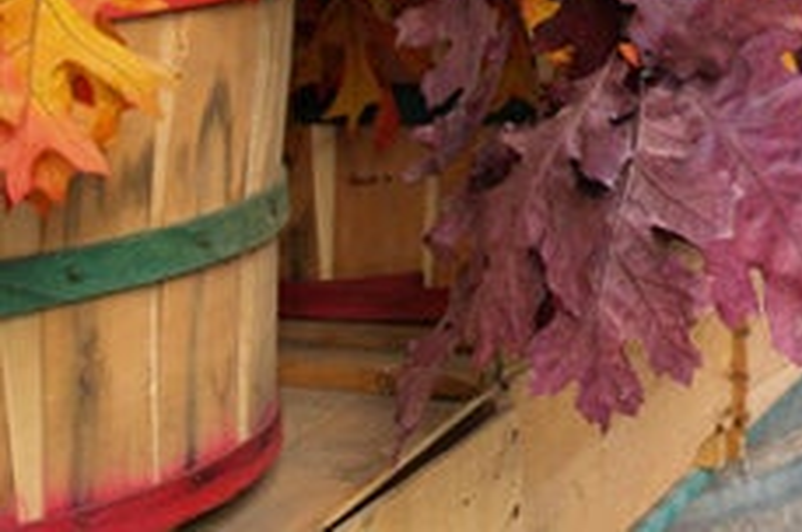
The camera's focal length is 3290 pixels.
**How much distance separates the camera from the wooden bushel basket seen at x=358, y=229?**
362 centimeters

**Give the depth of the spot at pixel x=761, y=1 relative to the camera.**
351 centimeters

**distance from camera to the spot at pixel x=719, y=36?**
351 centimeters

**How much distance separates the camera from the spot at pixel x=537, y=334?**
349 centimeters

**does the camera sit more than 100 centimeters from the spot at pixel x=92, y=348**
yes

